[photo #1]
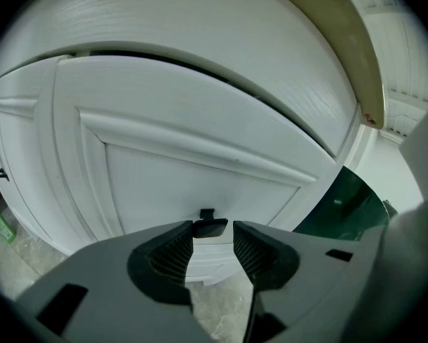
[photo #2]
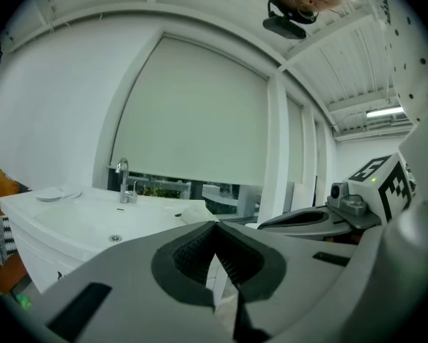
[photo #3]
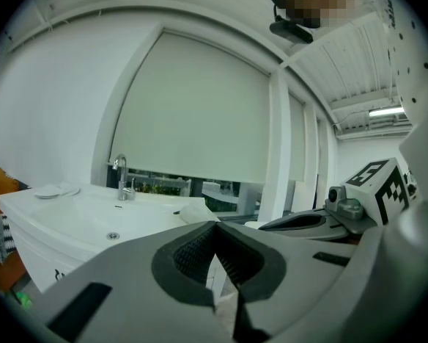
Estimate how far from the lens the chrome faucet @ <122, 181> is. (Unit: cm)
51.3 centimeters.

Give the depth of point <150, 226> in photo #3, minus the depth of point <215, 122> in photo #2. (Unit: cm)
-60.8 centimeters.

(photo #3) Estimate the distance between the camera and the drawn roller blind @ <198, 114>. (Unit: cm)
90.6 centimeters.

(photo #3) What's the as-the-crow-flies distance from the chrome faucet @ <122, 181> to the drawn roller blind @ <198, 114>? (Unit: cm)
78.7 centimeters.

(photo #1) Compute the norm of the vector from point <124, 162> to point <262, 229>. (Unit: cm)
11.7 centimeters.

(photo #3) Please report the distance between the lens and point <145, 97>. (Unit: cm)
72.0 centimeters.

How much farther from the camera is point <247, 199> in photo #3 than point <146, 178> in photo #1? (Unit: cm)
147.0 centimeters.

